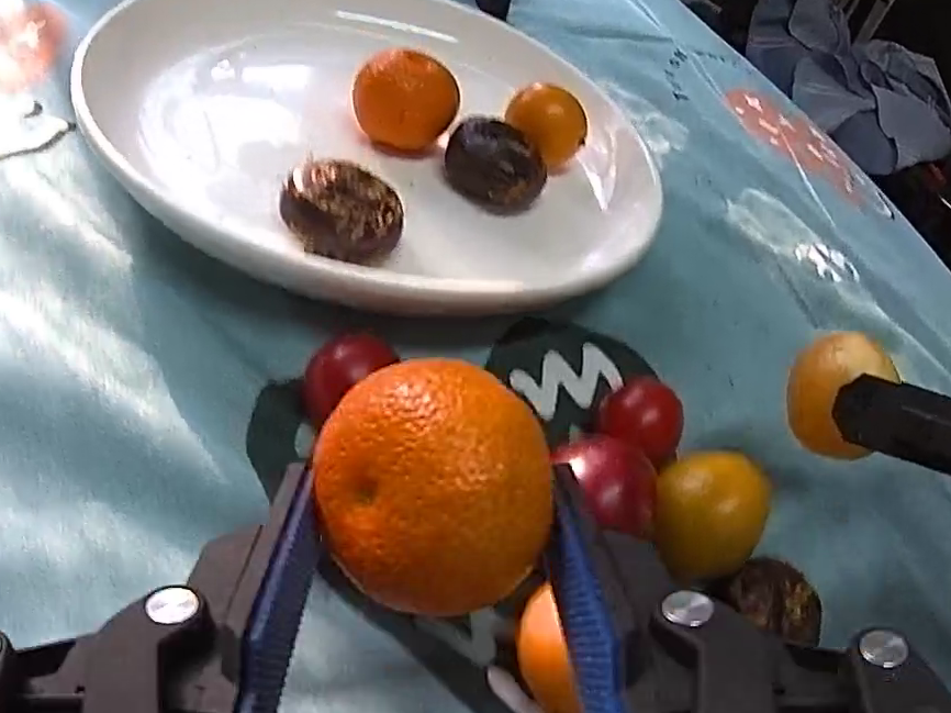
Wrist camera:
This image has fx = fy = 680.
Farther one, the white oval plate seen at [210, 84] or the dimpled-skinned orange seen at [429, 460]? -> the white oval plate
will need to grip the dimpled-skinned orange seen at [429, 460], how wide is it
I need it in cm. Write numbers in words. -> four centimetres
